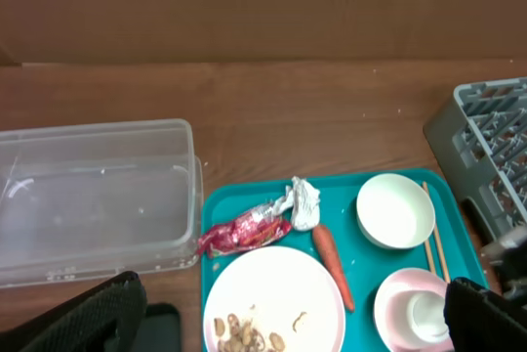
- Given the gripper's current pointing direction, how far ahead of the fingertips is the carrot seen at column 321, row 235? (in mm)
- 313 mm
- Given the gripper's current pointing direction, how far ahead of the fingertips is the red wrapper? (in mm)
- 320 mm
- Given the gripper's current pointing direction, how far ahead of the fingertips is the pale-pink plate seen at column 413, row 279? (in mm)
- 261 mm
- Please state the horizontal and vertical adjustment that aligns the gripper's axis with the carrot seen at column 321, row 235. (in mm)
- 38 mm right and 211 mm down
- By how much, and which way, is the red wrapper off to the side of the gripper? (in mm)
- 57 mm left
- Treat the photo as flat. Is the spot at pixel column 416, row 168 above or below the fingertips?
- above
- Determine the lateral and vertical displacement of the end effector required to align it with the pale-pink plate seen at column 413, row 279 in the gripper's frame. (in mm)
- 164 mm right and 248 mm down
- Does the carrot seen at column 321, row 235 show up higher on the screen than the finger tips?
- yes
